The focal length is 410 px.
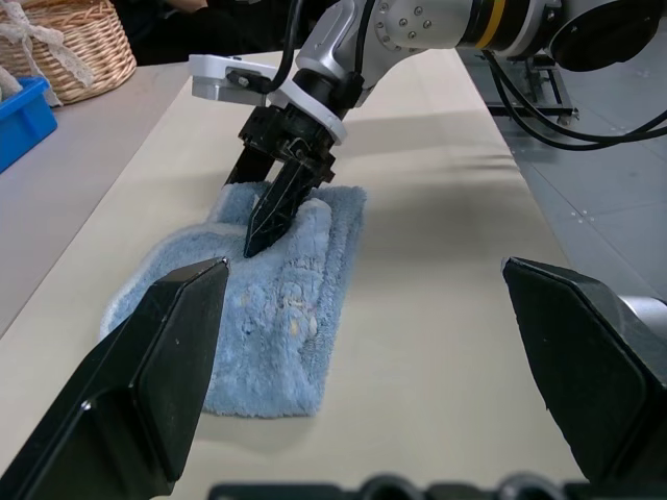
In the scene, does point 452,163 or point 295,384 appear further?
point 452,163

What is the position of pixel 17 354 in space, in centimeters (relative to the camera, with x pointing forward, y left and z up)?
(26.3, 20.1, -6.5)

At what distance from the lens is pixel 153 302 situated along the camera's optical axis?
2.87 inches

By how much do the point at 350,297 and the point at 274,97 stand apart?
0.145m

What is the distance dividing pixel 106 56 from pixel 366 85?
0.488 metres

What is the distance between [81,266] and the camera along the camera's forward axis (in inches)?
12.51

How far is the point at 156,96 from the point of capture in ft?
1.875

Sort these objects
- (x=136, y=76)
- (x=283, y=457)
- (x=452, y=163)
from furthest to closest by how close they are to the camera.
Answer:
(x=136, y=76) > (x=452, y=163) > (x=283, y=457)

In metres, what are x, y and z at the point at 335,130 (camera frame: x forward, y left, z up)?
(0.283, -0.002, 0.084)

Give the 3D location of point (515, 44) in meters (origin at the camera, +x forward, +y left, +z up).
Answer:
(0.277, -0.125, 0.142)

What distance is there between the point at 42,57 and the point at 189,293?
64.5cm

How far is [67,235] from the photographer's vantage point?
13.92 inches

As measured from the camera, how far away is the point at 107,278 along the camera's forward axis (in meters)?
0.301

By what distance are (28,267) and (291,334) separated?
0.249 meters

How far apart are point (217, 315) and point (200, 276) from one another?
1.4 cm

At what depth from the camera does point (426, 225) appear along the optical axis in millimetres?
303

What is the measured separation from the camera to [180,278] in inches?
3.16

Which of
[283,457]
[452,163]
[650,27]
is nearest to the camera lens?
[283,457]

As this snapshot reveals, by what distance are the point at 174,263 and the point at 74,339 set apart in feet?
0.256

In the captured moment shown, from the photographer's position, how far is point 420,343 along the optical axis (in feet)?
0.761

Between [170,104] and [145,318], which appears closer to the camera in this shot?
[145,318]

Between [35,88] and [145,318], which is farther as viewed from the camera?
[35,88]

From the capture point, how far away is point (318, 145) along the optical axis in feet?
0.930
